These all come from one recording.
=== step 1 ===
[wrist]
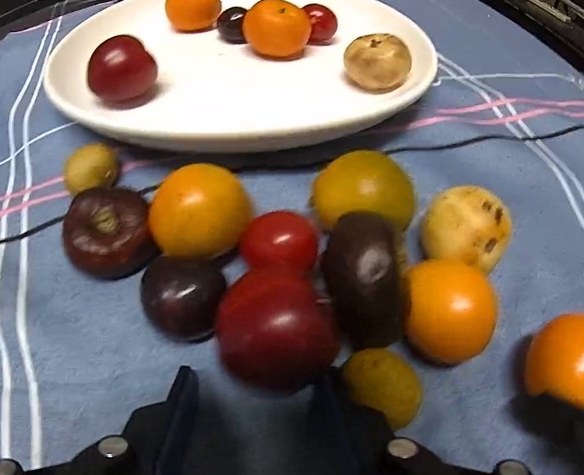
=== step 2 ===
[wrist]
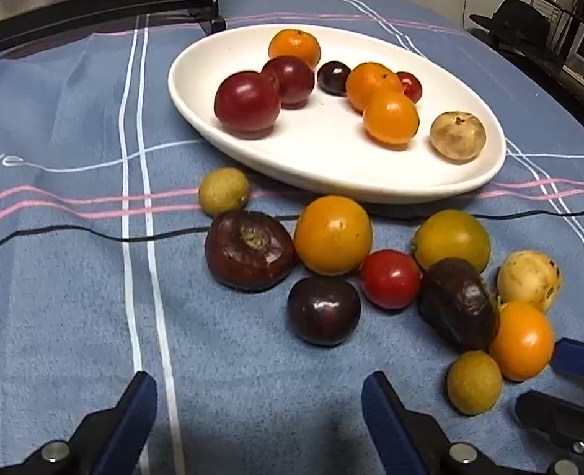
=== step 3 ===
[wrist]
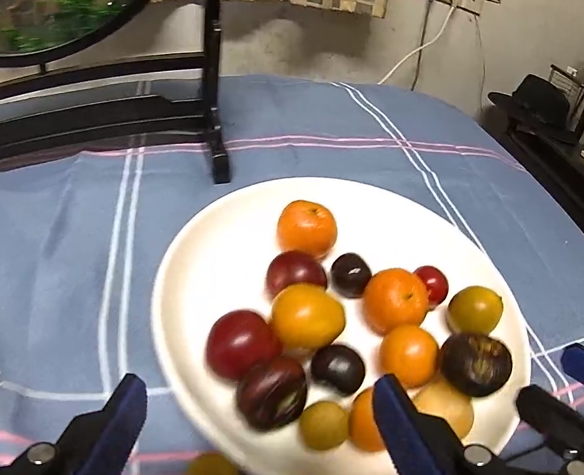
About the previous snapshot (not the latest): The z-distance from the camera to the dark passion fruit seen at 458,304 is one hundred forty millimetres.
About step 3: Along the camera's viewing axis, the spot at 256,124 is four hundred thirty-six millimetres out.
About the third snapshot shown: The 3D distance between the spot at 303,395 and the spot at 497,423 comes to one hundred twenty-two millimetres.
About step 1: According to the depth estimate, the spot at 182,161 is one hundred seventy-nine millimetres from the camera.
